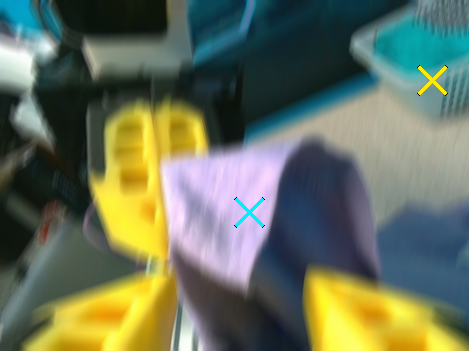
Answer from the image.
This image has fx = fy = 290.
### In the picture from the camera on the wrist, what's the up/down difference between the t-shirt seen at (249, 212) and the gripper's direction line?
2.7 centimeters up

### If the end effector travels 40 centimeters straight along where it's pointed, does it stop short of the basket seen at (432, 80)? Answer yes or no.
No

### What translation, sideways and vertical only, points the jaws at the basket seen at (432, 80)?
25.1 centimeters to the right, 2.4 centimeters up

